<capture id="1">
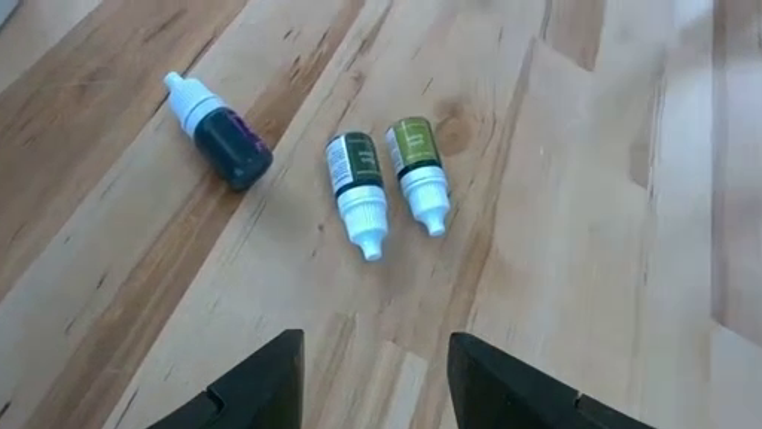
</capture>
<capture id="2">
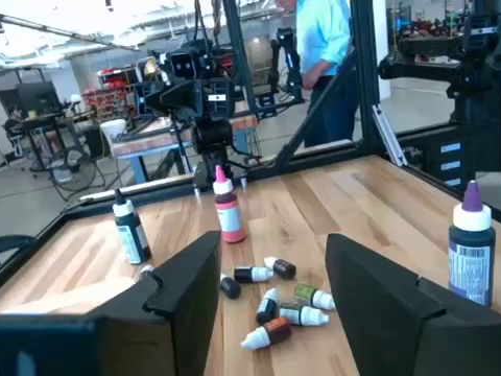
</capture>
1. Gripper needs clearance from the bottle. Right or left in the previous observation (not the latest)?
right
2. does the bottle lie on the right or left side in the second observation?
right
